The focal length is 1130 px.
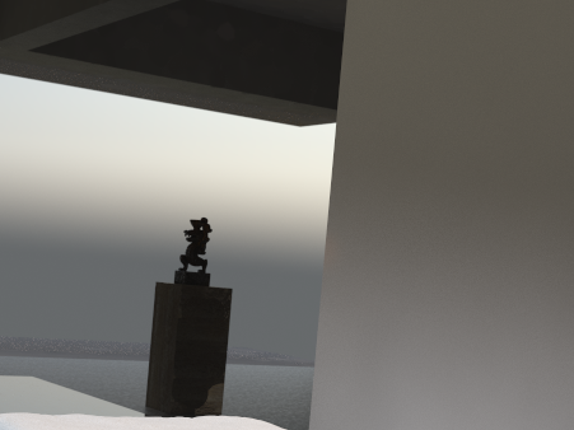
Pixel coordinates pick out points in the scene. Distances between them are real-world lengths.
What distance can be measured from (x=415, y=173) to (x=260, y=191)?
81 cm

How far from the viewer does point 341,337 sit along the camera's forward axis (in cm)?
474

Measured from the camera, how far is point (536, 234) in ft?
17.6

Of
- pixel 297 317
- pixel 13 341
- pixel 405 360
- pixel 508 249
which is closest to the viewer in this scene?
pixel 13 341

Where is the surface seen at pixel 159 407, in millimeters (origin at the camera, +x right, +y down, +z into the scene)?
(-487, 736, 4265)

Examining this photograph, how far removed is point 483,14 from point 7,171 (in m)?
2.35

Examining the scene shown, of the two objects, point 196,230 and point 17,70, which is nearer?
point 17,70

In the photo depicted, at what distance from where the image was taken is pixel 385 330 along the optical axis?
4.87 meters

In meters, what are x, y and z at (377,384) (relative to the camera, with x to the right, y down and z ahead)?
(0.39, 0.74, 4.85)

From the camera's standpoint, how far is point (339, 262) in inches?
186

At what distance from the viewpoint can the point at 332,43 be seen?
4711 millimetres

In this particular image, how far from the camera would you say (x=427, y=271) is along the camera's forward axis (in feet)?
16.4

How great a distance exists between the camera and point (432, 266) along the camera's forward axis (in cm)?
502

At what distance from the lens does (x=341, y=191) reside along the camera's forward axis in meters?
4.74

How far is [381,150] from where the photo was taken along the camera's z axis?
4855 millimetres

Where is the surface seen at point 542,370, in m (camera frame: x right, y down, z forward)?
(1.23, 0.75, 5.42)

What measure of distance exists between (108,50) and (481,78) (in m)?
1.83

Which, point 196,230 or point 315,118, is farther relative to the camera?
point 315,118

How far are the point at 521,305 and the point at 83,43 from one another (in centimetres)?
244

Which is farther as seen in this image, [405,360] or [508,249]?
[508,249]

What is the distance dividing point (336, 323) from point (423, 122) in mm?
973

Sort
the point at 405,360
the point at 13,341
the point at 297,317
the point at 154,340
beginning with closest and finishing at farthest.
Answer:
the point at 13,341 < the point at 154,340 < the point at 297,317 < the point at 405,360

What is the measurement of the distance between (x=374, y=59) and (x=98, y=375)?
1786 mm
